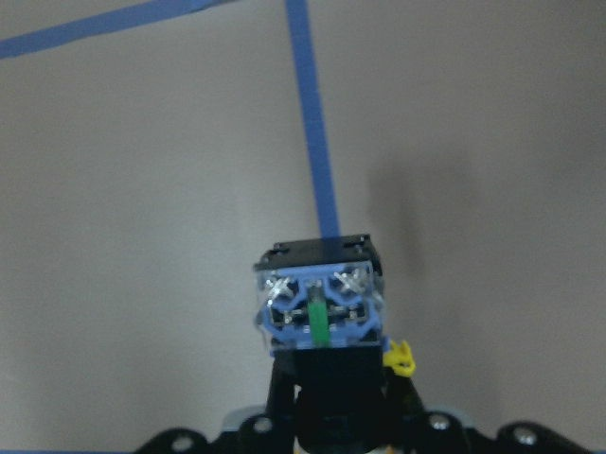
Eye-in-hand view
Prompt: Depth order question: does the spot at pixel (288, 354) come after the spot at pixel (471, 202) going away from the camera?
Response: No.

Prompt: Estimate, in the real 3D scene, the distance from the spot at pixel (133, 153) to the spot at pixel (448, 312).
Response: 0.181 meters.

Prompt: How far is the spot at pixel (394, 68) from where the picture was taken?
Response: 0.201 meters.

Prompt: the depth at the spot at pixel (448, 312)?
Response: 0.213 meters.

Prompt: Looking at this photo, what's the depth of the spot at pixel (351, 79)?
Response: 0.205 meters.

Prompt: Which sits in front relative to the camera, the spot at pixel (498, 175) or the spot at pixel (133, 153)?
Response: The spot at pixel (498, 175).

